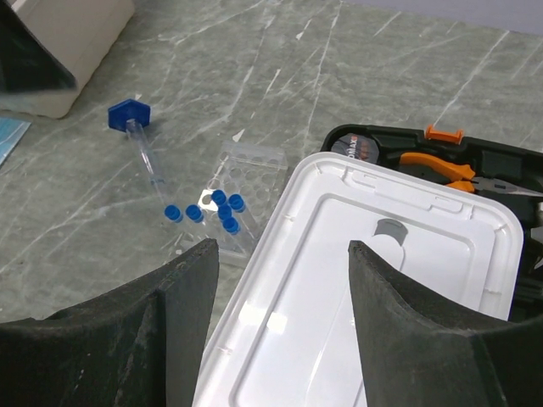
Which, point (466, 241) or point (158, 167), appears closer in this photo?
point (466, 241)

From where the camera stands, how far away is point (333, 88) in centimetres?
48.6

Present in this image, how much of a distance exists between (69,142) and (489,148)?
1.743 feet

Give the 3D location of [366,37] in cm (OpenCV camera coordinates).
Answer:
(13.6, -23.8, 51.7)

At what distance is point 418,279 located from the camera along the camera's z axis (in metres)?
0.32

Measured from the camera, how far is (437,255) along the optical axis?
32.8cm

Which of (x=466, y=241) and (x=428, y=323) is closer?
(x=428, y=323)

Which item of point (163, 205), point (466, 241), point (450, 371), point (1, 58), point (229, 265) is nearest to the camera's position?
point (450, 371)

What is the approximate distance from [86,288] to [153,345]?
0.39 m

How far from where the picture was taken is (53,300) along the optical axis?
0.42 metres

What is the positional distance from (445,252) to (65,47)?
1.754 feet

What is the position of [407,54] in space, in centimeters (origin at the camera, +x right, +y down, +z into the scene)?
(18.7, -20.4, 48.9)

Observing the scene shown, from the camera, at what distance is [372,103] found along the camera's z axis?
46.3 cm

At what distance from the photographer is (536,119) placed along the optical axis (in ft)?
1.35

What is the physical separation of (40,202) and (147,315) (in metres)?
0.49

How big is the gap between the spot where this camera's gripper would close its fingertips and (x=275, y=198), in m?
0.28

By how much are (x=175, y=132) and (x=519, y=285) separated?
43.0 centimetres

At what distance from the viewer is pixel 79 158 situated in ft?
1.67

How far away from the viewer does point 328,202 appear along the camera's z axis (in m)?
0.37

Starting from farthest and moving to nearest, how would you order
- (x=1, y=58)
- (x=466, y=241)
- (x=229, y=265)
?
(x=229, y=265) → (x=466, y=241) → (x=1, y=58)

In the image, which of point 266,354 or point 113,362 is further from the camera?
point 266,354

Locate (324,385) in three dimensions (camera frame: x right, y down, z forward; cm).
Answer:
(4.4, 15.0, 30.0)

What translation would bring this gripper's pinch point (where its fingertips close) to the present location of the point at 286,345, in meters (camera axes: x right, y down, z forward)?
(0.009, 0.105, 0.170)

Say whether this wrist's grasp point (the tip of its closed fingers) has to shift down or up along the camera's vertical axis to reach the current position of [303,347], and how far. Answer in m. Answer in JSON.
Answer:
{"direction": "down", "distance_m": 0.106}

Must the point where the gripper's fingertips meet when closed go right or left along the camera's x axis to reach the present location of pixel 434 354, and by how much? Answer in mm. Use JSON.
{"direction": "right", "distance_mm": 20}

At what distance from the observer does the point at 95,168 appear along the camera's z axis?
497 millimetres

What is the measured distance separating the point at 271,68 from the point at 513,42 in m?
0.33
